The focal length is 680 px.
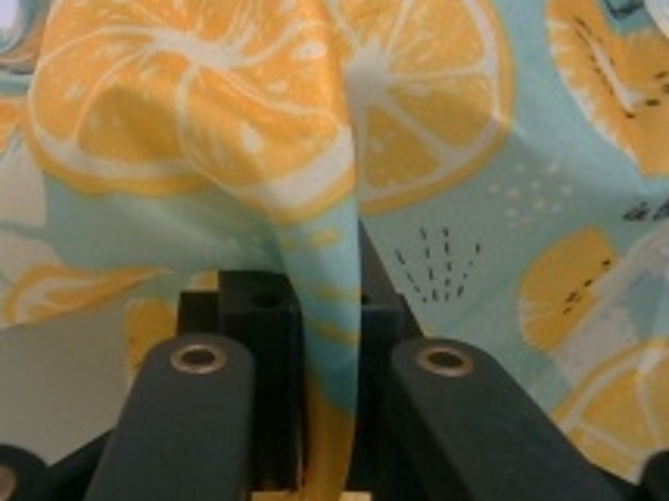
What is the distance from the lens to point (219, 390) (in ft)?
0.232

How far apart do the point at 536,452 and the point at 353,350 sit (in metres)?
0.028

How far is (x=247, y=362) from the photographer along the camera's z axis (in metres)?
0.076

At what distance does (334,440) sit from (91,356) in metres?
0.151

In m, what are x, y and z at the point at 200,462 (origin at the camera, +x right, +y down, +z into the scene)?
(-0.012, 0.019, 0.059)

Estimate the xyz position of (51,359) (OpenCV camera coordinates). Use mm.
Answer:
(-93, 36, 210)

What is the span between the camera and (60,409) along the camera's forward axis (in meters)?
0.201

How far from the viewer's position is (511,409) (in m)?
0.071

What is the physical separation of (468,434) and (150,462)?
0.030 meters

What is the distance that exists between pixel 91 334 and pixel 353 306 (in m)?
0.160

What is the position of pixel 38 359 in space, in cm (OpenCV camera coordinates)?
(-9.6, 3.5, 20.8)

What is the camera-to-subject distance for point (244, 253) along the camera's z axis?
0.315 ft

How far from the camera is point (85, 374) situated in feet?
0.694

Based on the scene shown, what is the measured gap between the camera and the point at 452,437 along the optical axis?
66 millimetres

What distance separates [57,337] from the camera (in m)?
0.214

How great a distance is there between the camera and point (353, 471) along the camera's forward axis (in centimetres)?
9.0
